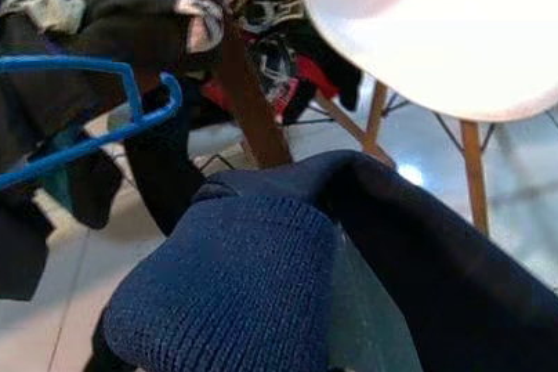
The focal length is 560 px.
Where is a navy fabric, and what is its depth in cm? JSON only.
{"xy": [220, 314], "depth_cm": 6.5}
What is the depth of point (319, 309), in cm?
6.9
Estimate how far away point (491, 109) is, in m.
0.72
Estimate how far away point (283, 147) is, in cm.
68.1
